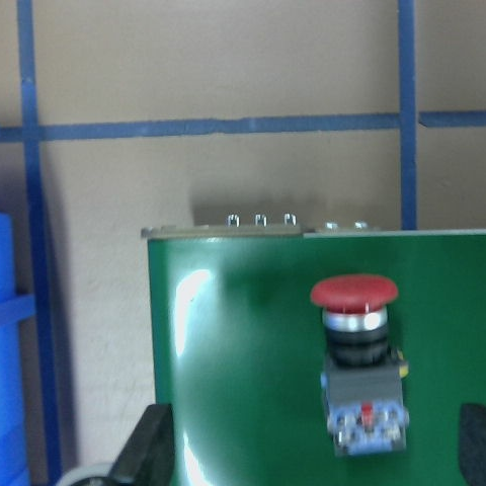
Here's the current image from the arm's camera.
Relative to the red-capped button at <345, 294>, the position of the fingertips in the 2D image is lower.
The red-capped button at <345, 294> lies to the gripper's right.
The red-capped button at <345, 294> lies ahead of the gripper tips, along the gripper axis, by 7 centimeters.
